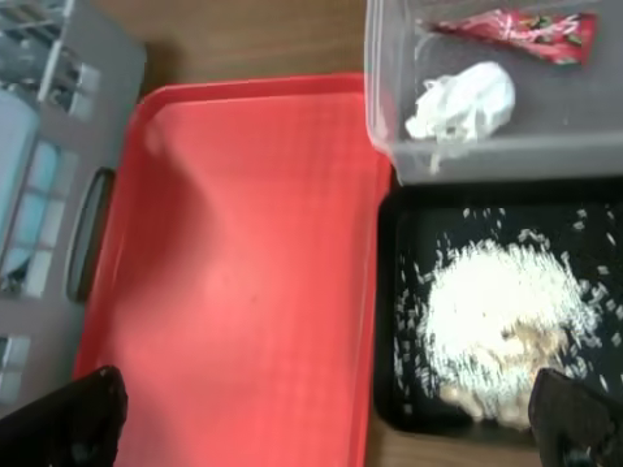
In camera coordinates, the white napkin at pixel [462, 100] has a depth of 13.2in.
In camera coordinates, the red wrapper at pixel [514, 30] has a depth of 14.0in.
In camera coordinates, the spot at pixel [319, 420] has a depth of 13.8in.
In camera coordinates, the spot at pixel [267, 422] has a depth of 14.3in.
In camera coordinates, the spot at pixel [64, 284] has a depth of 17.2in.
